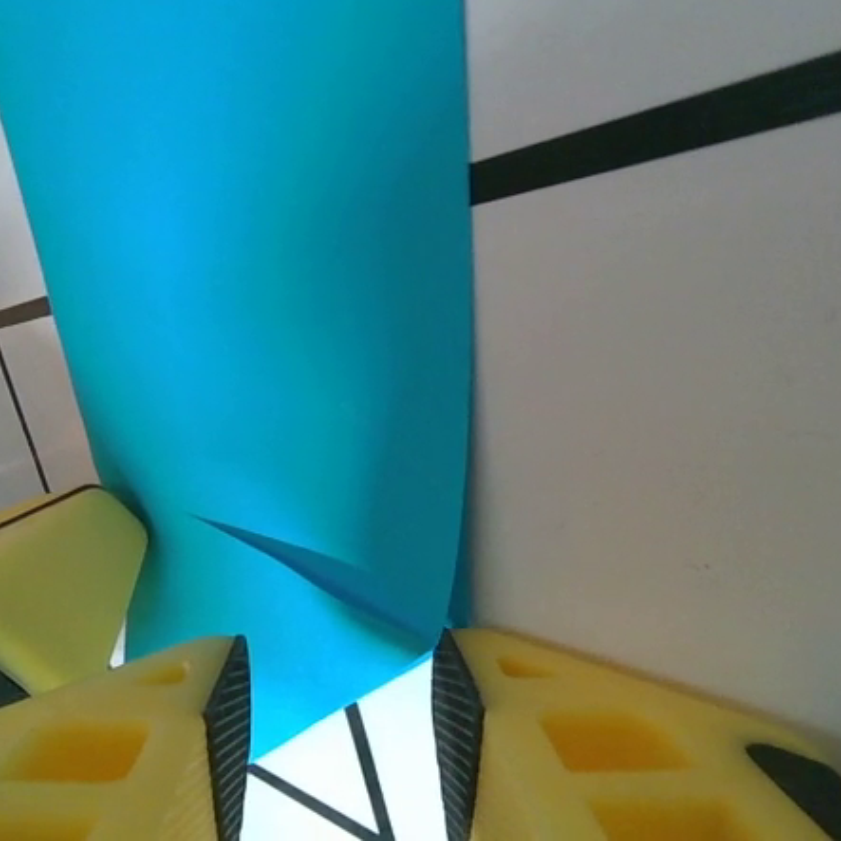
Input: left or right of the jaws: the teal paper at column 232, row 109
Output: Left.
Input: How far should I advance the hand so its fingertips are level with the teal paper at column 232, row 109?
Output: Approx. 0.030 meters.
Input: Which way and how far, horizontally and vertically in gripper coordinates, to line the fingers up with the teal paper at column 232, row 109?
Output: 0.014 meters left and 0.063 meters up.
